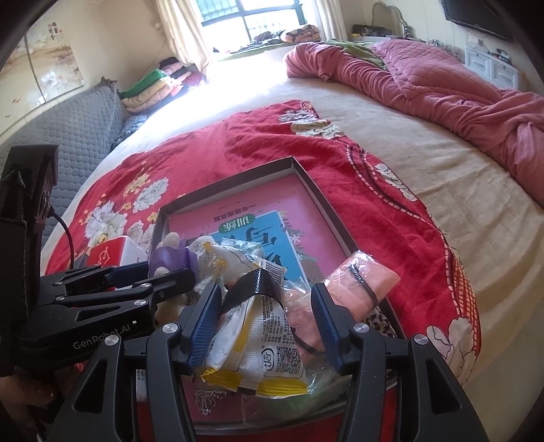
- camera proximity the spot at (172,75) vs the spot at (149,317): The spot at (149,317)
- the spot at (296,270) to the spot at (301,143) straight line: 9.3 inches
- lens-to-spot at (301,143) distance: 13.5 inches
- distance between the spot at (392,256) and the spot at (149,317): 8.7 inches
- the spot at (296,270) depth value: 8.4 inches
